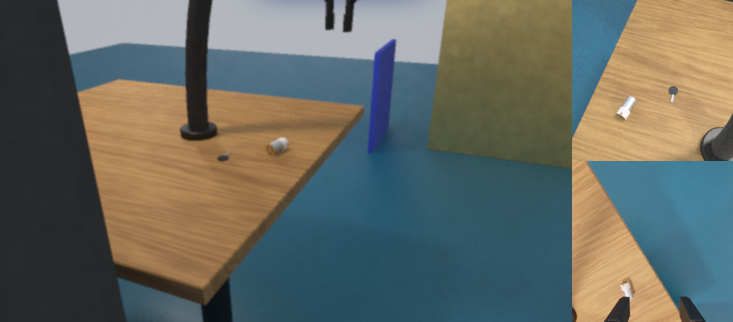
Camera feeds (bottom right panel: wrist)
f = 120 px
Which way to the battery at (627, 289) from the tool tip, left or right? To bring the tool in line with the battery at (627, 289), nudge it left.
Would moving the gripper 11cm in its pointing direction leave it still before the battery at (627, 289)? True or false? True.
